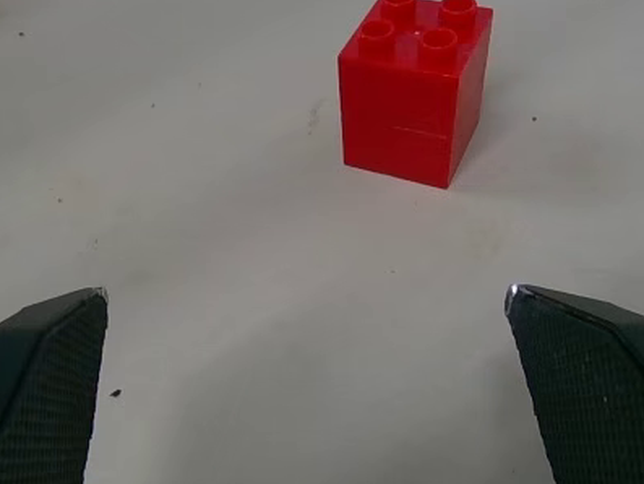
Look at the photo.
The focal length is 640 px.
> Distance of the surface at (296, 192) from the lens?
181 millimeters
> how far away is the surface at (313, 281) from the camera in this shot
160 millimeters
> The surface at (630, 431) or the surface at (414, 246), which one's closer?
the surface at (630, 431)
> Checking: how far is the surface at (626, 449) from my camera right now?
76 millimeters
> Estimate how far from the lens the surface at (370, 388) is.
138 millimeters
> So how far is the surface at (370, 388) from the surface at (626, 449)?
67 millimeters
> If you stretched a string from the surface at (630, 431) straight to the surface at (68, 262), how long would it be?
141 millimeters
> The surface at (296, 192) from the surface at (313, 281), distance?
32 millimeters
